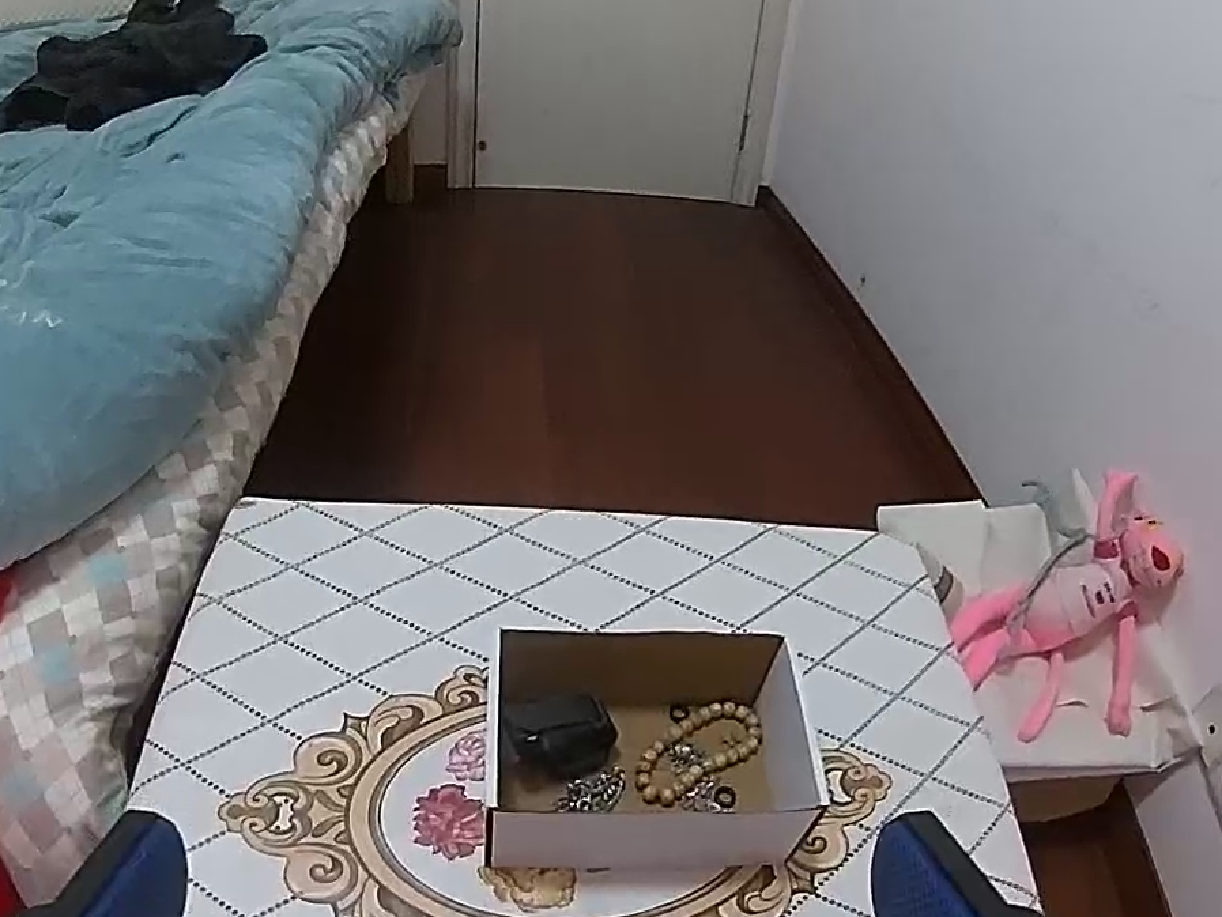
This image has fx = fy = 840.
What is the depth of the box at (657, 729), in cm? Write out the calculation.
Real size: about 13.8 cm
Edge pixels: (655, 869), (659, 631)
Size in the image = sqrt((659 - 655)^2 + (869 - 631)^2) = 238 px
Distance = focal length * real size / size in the image = 840 * 13.8 / 238 = 48.7 cm
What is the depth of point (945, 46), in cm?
120.4
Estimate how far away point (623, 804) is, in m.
0.475
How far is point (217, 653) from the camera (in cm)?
53.8
